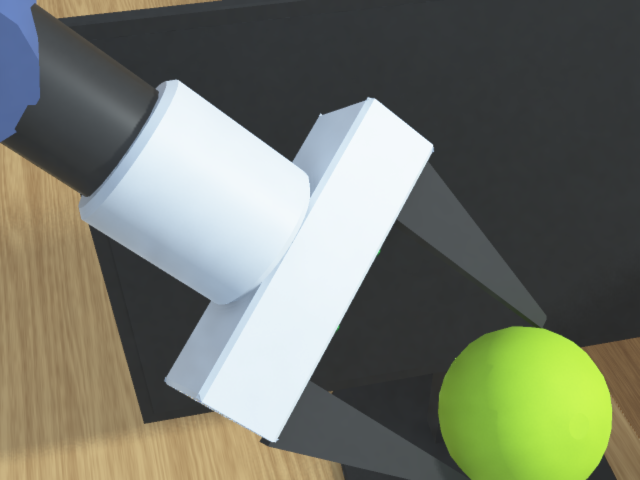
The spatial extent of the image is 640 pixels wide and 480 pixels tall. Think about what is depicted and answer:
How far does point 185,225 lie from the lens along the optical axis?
29.1 centimetres

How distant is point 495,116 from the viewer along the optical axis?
475mm

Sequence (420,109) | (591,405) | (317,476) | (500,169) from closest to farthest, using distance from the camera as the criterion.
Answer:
(591,405) < (420,109) < (500,169) < (317,476)

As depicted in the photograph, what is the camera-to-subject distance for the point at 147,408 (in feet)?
1.953

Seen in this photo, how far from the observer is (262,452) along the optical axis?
732mm

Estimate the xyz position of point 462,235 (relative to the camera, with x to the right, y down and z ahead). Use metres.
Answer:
(0.062, -0.002, 0.366)

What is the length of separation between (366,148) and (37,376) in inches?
22.52

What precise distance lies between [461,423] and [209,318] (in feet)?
0.379

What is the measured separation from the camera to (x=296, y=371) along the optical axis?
1.019ft

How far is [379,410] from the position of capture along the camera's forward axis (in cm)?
75.0

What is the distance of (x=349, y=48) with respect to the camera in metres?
0.425

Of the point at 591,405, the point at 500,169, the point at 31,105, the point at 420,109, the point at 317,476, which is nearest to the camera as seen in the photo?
the point at 31,105

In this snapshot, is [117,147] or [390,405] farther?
[390,405]

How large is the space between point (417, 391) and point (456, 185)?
1.014 ft

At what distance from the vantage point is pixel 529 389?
0.344 metres

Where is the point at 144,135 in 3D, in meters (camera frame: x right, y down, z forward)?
(-0.058, -0.035, 0.282)

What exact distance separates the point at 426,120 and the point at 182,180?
0.704ft

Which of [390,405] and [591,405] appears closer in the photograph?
[591,405]

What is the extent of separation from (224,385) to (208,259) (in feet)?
0.147

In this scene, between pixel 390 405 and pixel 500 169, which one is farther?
pixel 390 405

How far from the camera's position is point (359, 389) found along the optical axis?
0.766m

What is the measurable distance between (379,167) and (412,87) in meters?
0.136

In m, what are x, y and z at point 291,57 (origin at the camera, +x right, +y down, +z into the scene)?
(-0.014, -0.091, 0.422)
